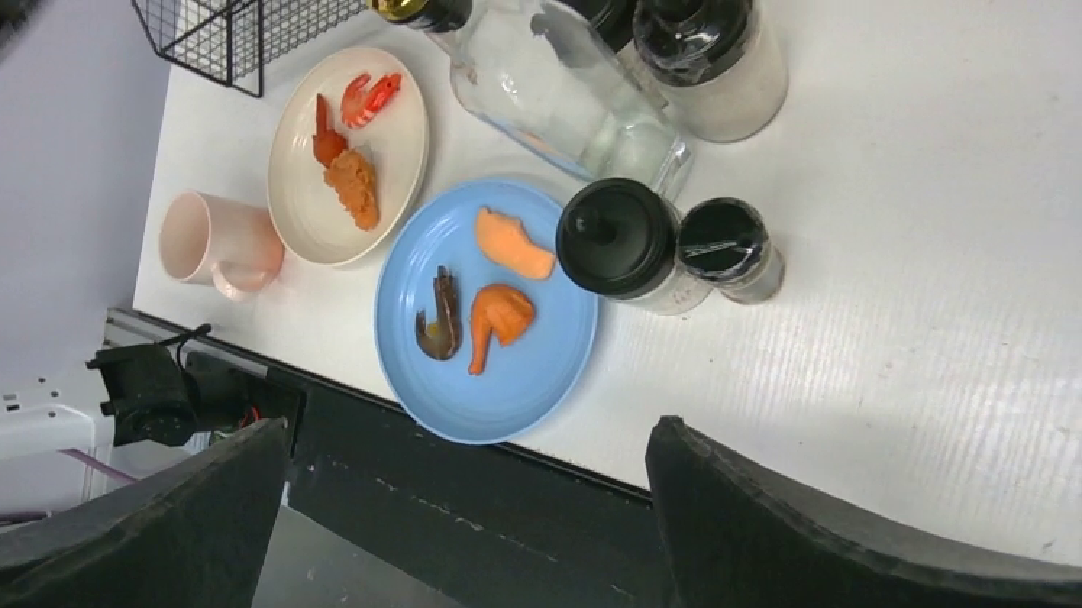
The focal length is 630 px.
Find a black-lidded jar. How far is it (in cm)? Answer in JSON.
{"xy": [617, 228], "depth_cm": 32.2}
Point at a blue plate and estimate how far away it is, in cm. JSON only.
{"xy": [481, 408], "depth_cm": 48.7}
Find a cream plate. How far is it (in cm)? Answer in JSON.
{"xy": [323, 238], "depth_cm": 59.7}
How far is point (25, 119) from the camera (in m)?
0.705
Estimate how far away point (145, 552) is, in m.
0.085
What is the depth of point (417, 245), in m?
0.519
